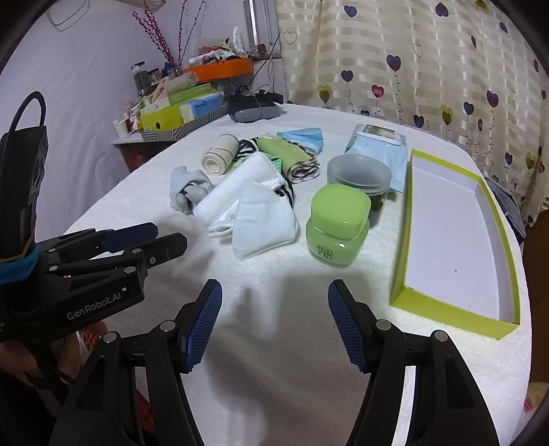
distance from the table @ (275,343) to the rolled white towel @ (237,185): 158 millimetres
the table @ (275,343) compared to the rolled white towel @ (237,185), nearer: the table
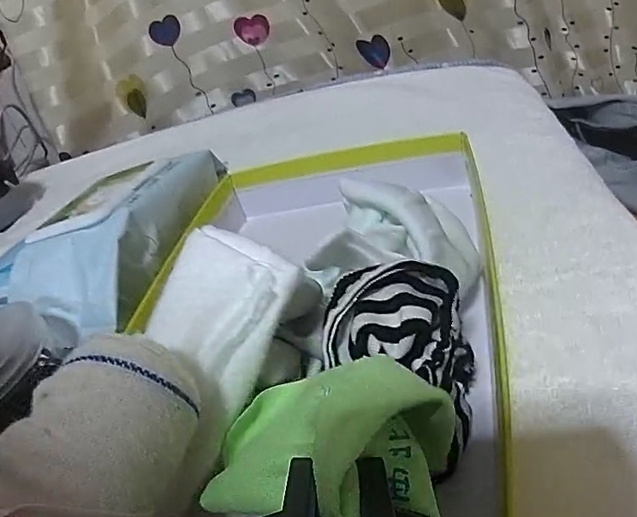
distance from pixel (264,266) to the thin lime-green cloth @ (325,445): 66 millimetres
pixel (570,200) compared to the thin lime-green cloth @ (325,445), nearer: the thin lime-green cloth @ (325,445)
